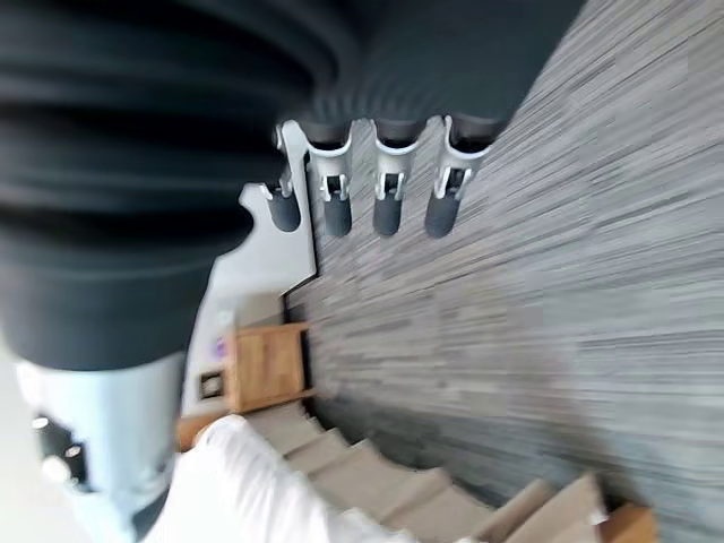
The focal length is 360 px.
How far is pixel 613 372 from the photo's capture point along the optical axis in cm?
63.8

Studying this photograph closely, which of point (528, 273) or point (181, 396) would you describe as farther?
point (528, 273)

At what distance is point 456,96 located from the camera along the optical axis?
77mm

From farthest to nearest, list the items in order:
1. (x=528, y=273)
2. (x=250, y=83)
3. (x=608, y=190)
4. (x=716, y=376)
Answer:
1. (x=528, y=273)
2. (x=608, y=190)
3. (x=716, y=376)
4. (x=250, y=83)

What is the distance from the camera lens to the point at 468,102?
7.9 cm

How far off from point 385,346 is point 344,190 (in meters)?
1.210

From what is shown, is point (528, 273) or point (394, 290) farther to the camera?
point (394, 290)

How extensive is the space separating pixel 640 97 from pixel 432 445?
965 millimetres

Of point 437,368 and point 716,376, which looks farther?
point 437,368

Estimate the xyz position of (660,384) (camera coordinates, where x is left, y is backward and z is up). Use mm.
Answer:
(-506, -572, -153)

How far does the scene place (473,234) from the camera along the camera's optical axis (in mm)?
937

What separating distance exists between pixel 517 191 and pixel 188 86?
35.04 inches

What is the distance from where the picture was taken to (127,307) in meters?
0.068

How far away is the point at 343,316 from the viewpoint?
1670mm

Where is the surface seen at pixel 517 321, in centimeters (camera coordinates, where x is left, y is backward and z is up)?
(-39.4, -81.7, -7.6)

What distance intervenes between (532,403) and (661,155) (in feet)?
1.709

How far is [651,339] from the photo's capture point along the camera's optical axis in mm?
583

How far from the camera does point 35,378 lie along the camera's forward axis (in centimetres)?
7.9

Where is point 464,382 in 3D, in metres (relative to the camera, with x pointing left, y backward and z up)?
(-0.322, -0.964, -0.254)

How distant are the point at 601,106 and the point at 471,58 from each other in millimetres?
781

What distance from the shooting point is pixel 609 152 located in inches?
25.08

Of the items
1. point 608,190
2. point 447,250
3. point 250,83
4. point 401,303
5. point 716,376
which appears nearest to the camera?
point 250,83

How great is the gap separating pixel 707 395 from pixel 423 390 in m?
0.691
